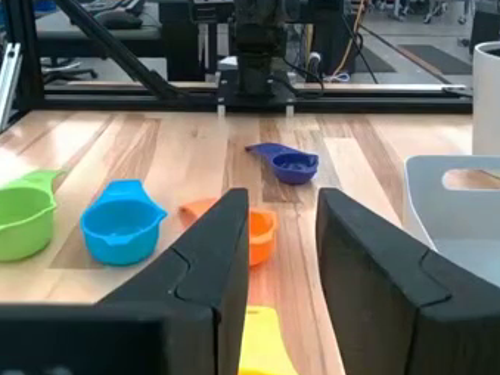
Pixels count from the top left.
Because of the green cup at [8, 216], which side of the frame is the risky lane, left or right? Left
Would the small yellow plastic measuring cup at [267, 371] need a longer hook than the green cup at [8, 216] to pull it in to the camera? No
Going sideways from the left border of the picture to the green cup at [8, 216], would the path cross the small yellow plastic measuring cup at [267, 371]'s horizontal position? No
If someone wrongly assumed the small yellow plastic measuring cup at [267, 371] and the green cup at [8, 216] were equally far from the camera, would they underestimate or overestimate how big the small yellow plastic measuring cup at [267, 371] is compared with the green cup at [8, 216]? Overestimate
